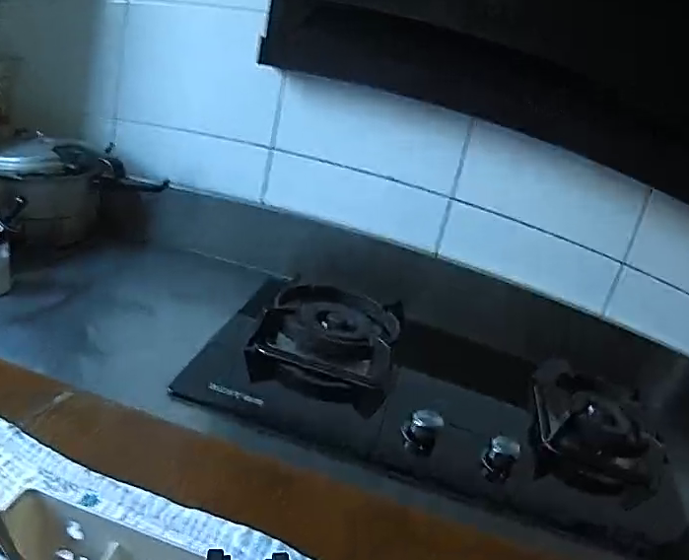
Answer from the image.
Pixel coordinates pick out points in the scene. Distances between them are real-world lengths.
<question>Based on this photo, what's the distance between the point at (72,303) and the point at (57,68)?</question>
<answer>56.8 centimeters</answer>
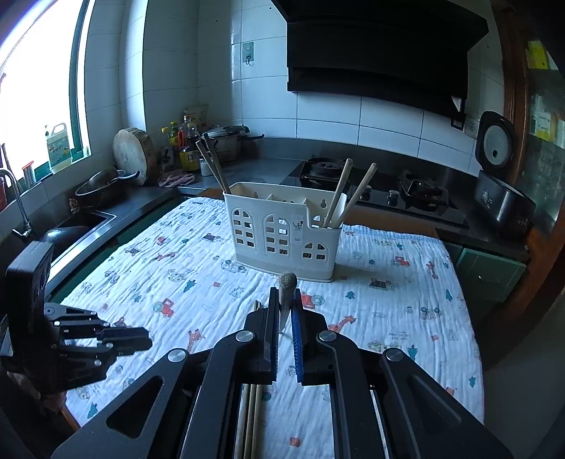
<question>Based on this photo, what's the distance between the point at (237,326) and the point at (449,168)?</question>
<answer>120.5 centimeters</answer>
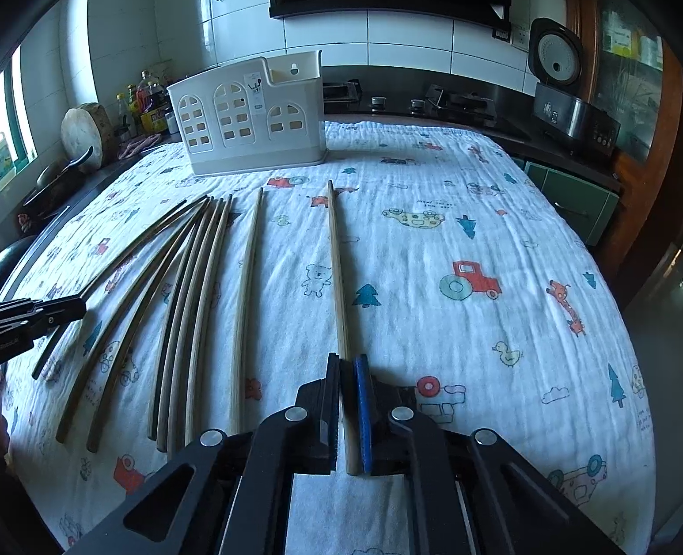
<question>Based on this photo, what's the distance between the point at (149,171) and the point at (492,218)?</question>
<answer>56.9 centimeters</answer>
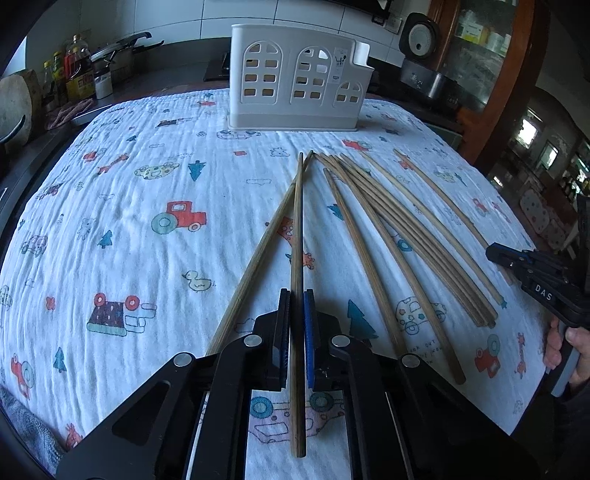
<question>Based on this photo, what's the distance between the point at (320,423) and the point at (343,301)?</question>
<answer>7.8 centimeters</answer>
